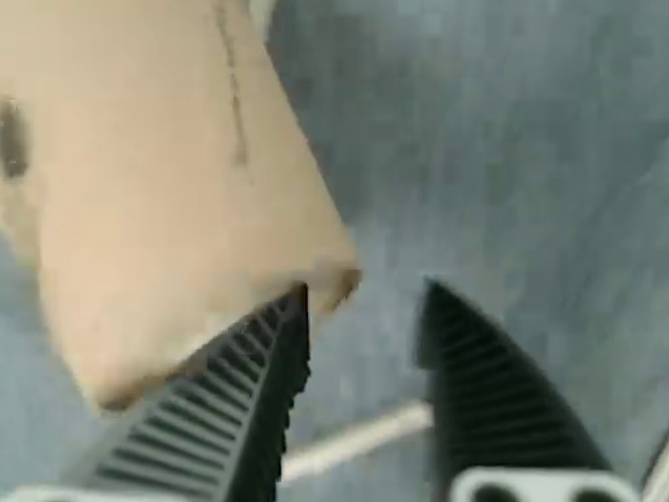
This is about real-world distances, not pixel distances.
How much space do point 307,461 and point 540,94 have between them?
13.6cm

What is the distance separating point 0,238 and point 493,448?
0.499ft

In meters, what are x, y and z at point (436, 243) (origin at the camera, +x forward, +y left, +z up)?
(0.185, -0.032, 0.002)

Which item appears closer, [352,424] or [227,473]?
[227,473]

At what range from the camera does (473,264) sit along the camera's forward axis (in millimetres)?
187

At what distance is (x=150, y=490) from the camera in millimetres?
81

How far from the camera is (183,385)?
10.0 cm

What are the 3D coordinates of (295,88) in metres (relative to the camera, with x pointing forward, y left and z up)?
(0.174, 0.011, 0.047)

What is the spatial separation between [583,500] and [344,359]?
0.390 ft

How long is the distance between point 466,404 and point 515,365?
0.045 ft

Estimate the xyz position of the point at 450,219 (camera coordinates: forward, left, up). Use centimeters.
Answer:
(18.4, -3.6, 1.0)

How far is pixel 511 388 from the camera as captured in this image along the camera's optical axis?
0.10 meters

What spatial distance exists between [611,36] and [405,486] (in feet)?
0.52

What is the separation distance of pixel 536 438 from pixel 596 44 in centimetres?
13.7

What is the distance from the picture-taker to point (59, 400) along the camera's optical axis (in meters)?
0.19

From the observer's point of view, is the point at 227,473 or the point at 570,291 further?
the point at 570,291

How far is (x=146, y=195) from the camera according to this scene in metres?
0.12

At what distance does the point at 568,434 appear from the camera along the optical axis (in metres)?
0.09

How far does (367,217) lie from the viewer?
182mm

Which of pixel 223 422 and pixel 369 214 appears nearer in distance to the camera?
pixel 223 422

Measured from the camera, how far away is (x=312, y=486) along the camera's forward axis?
7.86 inches
